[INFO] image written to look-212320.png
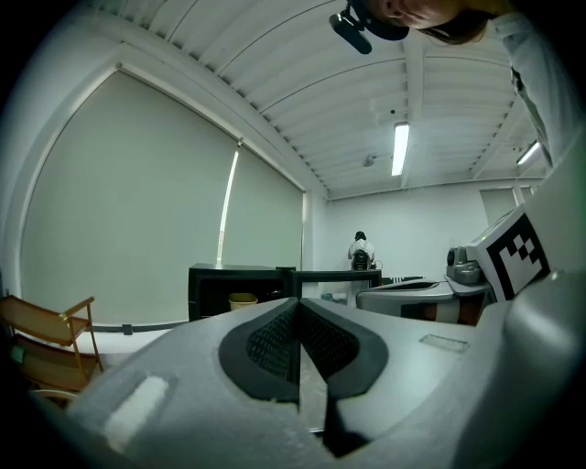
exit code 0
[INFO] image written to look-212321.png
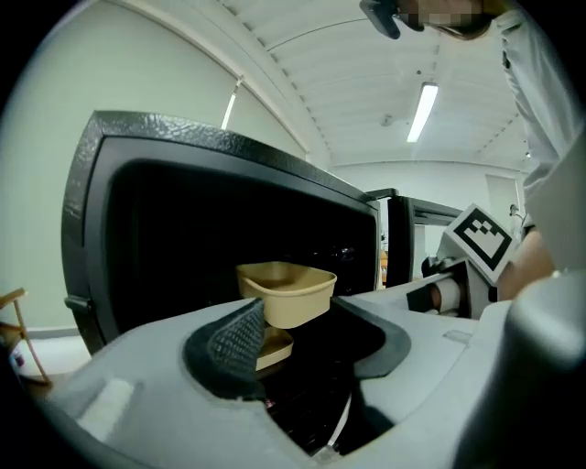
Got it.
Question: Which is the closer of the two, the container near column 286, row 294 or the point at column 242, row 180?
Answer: the point at column 242, row 180

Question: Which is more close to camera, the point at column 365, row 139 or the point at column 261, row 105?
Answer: the point at column 261, row 105

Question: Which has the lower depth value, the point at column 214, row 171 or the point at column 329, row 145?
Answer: the point at column 214, row 171

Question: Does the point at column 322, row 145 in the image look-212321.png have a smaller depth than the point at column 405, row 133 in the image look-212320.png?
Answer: no

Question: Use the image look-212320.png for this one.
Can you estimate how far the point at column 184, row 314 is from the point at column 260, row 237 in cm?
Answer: 125 centimetres

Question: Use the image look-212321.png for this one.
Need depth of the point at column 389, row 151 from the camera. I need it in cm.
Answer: 257 centimetres

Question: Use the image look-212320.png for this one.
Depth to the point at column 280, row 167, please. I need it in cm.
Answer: 220 centimetres

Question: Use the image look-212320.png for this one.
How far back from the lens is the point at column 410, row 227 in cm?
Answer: 269 centimetres

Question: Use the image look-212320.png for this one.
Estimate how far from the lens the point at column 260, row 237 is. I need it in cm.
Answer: 185 centimetres

